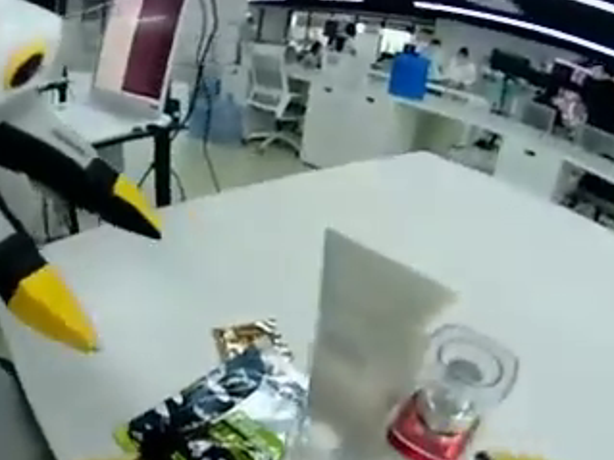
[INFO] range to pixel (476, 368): 138 mm.
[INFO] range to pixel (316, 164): 3168 mm.
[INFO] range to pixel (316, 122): 3073 mm.
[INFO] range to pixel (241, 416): 283 mm.
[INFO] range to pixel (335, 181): 817 mm.
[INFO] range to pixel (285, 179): 789 mm.
